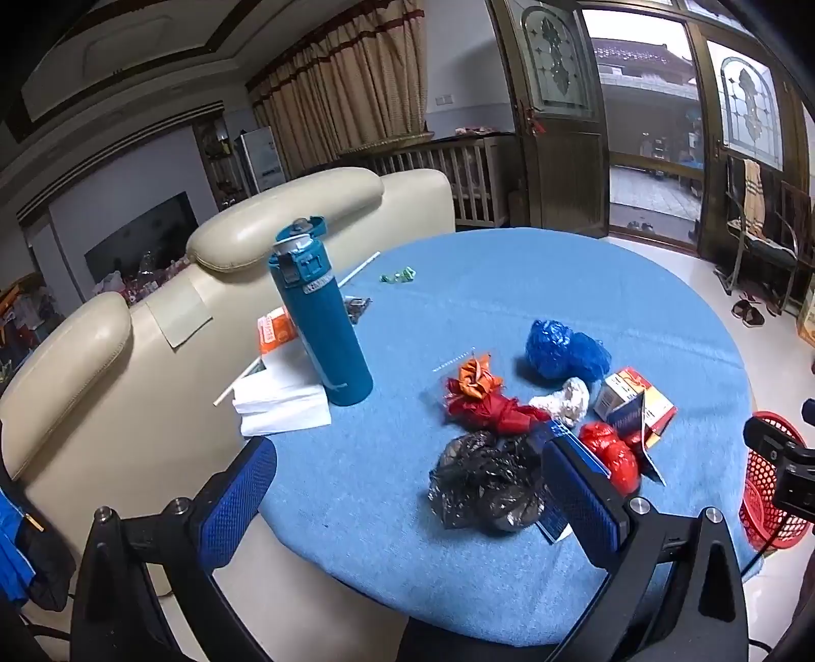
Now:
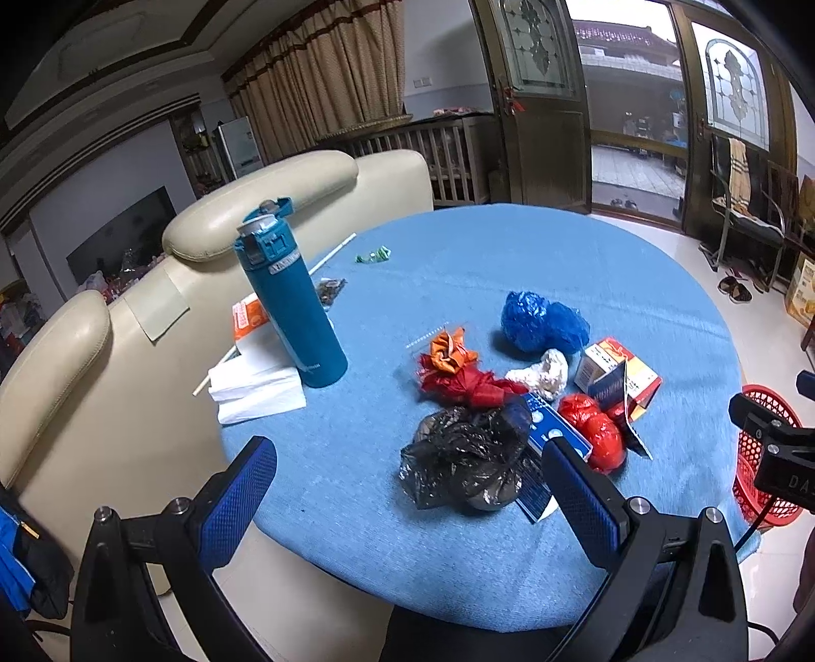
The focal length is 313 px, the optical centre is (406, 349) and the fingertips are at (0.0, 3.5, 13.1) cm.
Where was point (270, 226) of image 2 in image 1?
[306, 246]
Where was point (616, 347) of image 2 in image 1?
[634, 376]
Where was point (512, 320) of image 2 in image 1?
[537, 348]
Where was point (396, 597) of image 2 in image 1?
[417, 612]
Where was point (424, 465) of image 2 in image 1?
[451, 487]
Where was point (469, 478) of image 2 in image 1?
[497, 501]
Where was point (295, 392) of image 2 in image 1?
[320, 409]
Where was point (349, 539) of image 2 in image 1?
[373, 555]
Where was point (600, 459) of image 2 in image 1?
[617, 484]
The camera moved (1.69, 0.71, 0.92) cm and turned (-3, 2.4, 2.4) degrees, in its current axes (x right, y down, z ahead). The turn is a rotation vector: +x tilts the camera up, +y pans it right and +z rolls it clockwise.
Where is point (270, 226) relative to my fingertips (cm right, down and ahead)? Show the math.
Match in image 1: (306, 246)
Lens distortion: too large to triangulate
Estimated depth ≈ 26.0 cm
Right of the camera ≈ -12.9 cm
Down from the camera ≈ -11.7 cm
From the fingertips = (right, down, depth) - fingertips = (-12.9, -11.7, 26.0) - (0.0, 3.5, 13.1) = (-12.9, -15.2, 12.9) cm
Would the fingertips close on that exact spot? no
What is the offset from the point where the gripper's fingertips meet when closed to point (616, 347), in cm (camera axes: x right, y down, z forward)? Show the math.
Match in image 1: (634, 376)
Lens distortion: too large to triangulate
Estimated depth ≈ 26.5 cm
Right of the camera ≈ 21.1 cm
Down from the camera ≈ -0.2 cm
From the fingertips = (right, down, depth) - fingertips = (21.1, -0.2, 26.5) - (0.0, 3.5, 13.1) = (21.1, -3.7, 13.4) cm
Would the fingertips close on that exact spot? no
